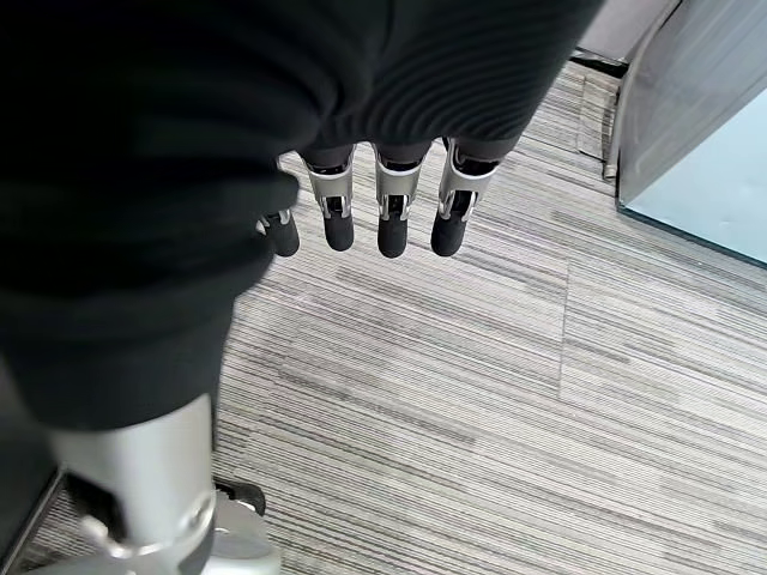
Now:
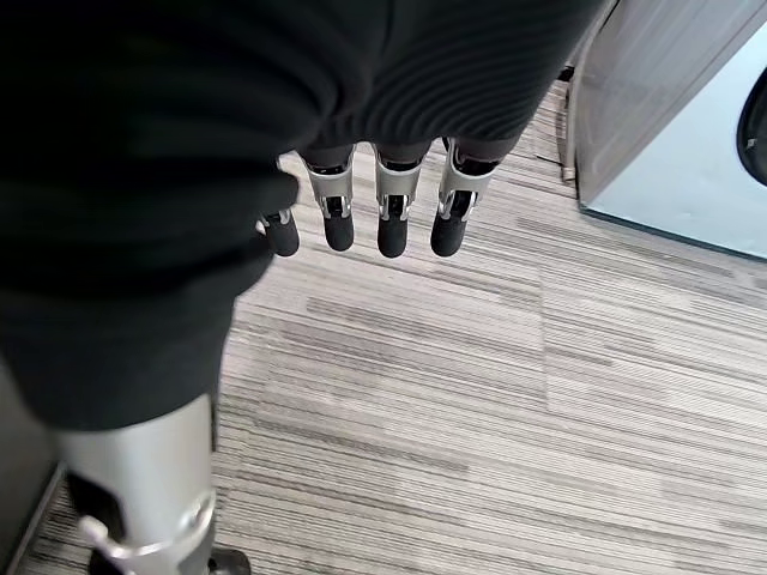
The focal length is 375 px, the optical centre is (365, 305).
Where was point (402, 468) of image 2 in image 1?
[411, 433]
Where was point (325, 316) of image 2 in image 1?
[352, 286]
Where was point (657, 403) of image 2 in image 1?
[669, 404]
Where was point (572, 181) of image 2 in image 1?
[612, 179]
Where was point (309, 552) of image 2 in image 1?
[318, 496]
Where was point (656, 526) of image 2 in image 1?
[650, 518]
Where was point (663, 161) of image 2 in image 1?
[707, 165]
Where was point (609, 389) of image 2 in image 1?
[622, 386]
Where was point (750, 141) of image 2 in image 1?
out of view
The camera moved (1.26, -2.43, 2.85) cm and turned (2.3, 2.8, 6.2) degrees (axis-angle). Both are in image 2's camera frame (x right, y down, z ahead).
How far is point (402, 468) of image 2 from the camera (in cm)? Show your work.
Match in image 1: (411, 433)
Lens distortion: small
Without the rotation = (411, 433) rotated by (-2.3, -2.8, -6.2) degrees = (408, 444)
Shift in y = 444 − 468 = -24 px
Pixels from centre = 444 − 305 = 139 px
Depth = (focal length × move down − pixels from centre × move ahead) / shift = (375 × (-2.43) − 139 × 2.85) / (-24) = (-911.25 − 396.15) / (-24) = -1307.4 / (-24) = 54.5 cm
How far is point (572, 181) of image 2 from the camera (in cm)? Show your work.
Match in image 1: (612, 179)
Lens distortion: small
Without the rotation = (612, 179) rotated by (-2.3, -2.8, -6.2) degrees = (570, 175)
Shift in y = 175 − 181 = -6 px, too small to triangulate
Depth ≈ 87.6 cm
